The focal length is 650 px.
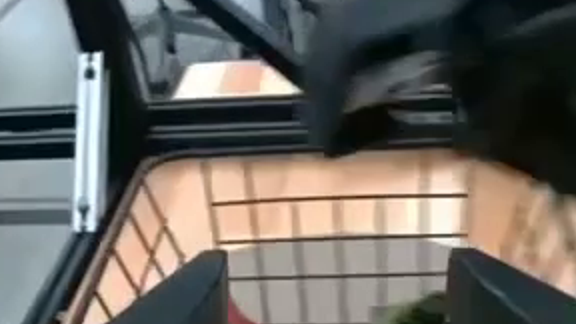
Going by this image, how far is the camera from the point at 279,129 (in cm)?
61.0

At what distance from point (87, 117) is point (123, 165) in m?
0.06

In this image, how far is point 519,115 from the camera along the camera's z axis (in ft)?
0.60

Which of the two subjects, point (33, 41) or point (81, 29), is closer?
point (81, 29)

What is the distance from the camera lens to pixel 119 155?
587 millimetres

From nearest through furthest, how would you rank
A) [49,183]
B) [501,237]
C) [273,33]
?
1. [501,237]
2. [273,33]
3. [49,183]

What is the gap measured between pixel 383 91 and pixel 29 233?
1937mm

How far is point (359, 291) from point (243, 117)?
0.25 m

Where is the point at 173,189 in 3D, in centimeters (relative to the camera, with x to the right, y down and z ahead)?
(-10.2, 2.4, 57.7)

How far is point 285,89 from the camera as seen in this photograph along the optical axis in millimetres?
709

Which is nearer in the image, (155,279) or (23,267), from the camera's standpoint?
(155,279)

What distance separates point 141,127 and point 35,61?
2403 mm

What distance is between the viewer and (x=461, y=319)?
10.5 cm

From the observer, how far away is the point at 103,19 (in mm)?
562

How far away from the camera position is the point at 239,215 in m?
0.54

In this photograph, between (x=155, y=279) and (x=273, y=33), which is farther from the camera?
(x=273, y=33)

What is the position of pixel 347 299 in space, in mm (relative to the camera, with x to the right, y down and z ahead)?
(40, 94, 444)

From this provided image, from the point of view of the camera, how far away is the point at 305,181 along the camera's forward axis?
0.56 metres

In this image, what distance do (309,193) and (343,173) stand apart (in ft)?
0.13

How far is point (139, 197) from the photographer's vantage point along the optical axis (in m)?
0.57

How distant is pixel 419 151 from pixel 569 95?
16.41 inches

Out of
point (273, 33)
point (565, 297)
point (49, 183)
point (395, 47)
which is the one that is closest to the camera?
point (565, 297)

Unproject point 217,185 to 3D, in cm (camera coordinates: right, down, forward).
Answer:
(-6.3, 2.0, 57.3)
